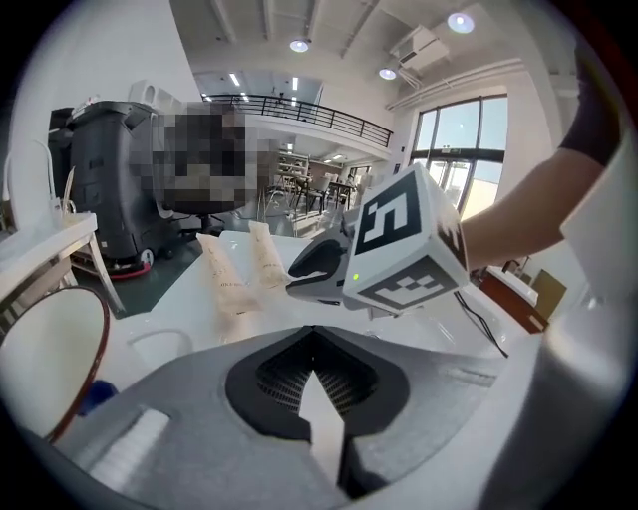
What's the range from the camera to the surface at (288,233)?
[A] 1.8 meters
[B] 1.2 meters
[C] 0.8 meters
Answer: [A] 1.8 meters
If I'm looking through this camera, how far away is the surface at (255,245)?
[A] 0.2 meters
[B] 0.3 meters
Answer: [B] 0.3 meters
Give me the depth of the surface at (433,172).
[A] 10.2 meters
[B] 2.3 meters
[C] 6.2 meters
[D] 3.8 meters
Answer: [D] 3.8 meters
If I drew a straight line from the surface at (376,315) to the surface at (433,172), how long would it be?
[A] 8.8 meters
[B] 2.5 meters
[C] 5.8 meters
[D] 3.8 meters
Answer: [C] 5.8 meters
Compare the depth of the surface at (242,289) and the surface at (403,124). Which is farther?
[A] the surface at (403,124)
[B] the surface at (242,289)
Answer: [A] the surface at (403,124)
